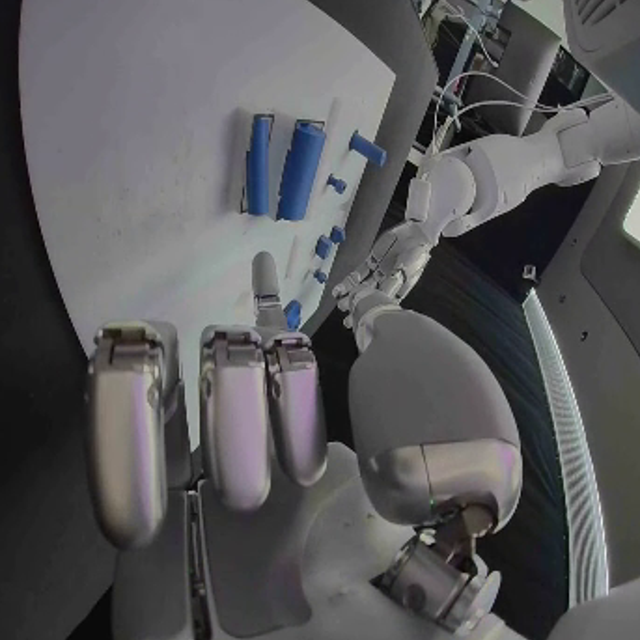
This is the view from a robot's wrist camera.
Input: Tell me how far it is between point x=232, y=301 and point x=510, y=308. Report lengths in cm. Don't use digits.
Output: three hundred eleven centimetres
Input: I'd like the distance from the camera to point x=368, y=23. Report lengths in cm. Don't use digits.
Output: eighteen centimetres
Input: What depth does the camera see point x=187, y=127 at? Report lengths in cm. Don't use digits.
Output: ten centimetres
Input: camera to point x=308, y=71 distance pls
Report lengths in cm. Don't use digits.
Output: sixteen centimetres
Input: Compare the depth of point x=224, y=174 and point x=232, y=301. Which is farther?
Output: point x=232, y=301
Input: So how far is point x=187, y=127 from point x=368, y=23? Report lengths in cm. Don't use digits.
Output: twenty-one centimetres
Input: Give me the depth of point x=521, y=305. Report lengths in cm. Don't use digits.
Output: two hundred sixty-two centimetres
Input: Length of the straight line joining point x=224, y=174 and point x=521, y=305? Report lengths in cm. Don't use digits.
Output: three hundred sixty-three centimetres
